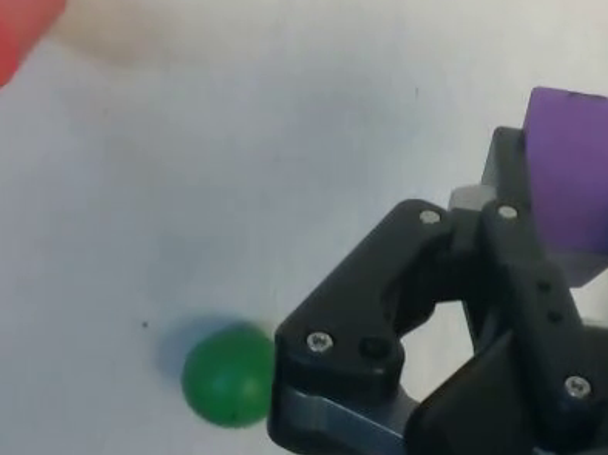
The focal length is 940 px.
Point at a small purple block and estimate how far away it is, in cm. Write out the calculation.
Location: (580, 136)
Edge pixels: (572, 251), (584, 95)
Size in pixels = sqrt((584 - 572)^2 + (251 - 95)^2) = 156 px
Actual size: about 3.8 cm
Distance = focal length * actual size / size in pixels = 940 * 3.8 / 156 = 22.9 cm
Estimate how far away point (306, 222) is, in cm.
38.1
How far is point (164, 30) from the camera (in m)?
0.332
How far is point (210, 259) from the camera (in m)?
0.388
